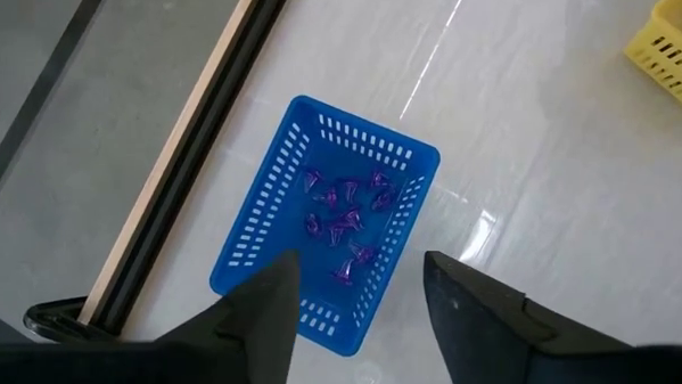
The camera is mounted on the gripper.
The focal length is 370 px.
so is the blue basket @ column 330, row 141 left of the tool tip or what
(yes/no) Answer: Yes
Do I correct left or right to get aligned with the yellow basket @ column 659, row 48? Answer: right
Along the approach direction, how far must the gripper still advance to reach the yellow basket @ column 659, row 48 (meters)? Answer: 0.188
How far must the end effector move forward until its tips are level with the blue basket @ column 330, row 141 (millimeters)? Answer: 210
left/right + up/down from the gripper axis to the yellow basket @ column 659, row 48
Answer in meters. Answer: 0.225 right, then 0.069 up
